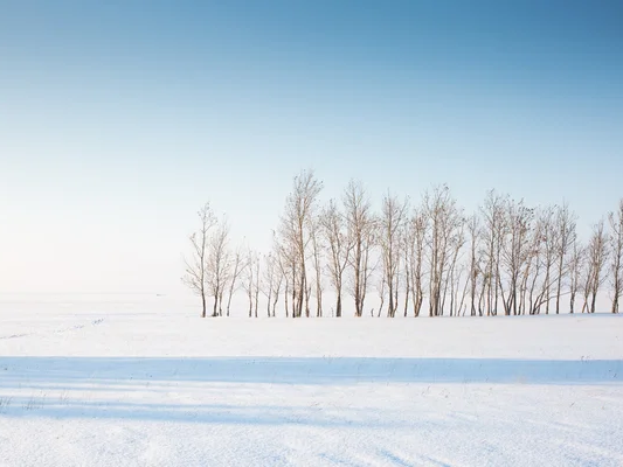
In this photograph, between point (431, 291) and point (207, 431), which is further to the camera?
point (431, 291)

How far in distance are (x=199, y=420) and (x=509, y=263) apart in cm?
4274

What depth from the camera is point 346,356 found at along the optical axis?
1537 cm

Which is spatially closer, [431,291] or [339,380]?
[339,380]

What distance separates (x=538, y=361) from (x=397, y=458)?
450 inches

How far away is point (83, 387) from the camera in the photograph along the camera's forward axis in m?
9.91

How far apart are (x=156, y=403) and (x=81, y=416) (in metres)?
1.41

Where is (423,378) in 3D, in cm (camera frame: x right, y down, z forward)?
(299, 389, 1155)

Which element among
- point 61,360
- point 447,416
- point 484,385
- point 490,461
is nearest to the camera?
point 490,461

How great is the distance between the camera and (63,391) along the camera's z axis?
923 centimetres

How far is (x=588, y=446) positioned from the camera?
6053 mm

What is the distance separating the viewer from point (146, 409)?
25.5ft

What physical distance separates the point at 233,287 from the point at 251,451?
4664cm

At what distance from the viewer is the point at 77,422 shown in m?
6.81

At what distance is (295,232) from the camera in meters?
39.1

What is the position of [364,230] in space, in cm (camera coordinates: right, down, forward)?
(481, -24, 3959)

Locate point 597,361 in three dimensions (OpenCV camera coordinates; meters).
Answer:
(9.56, 4.29, 14.62)

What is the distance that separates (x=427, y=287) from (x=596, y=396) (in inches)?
1715

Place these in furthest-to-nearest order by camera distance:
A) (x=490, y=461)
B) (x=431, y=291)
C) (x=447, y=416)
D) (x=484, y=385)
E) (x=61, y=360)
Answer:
(x=431, y=291) > (x=61, y=360) > (x=484, y=385) > (x=447, y=416) > (x=490, y=461)

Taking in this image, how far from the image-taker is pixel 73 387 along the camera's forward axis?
9.89m

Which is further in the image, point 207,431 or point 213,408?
point 213,408

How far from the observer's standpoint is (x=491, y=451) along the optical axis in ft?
18.9

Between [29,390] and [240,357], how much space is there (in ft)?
23.0
